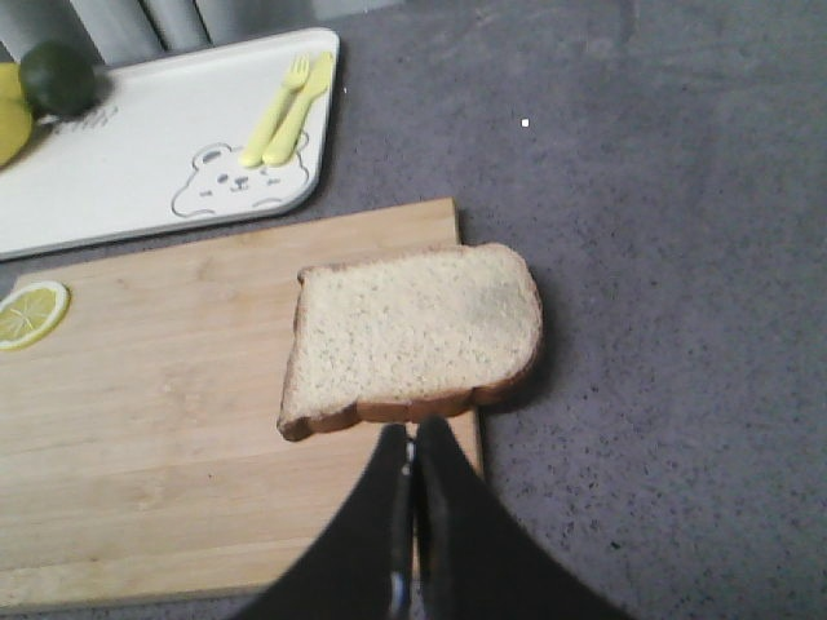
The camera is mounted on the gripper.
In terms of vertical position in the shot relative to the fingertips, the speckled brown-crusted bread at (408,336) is further up.
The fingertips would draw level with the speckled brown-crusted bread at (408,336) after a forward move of 0.214 m.
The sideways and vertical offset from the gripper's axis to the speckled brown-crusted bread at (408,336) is 0.005 m left and 0.070 m down.
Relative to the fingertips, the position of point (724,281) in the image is higher.
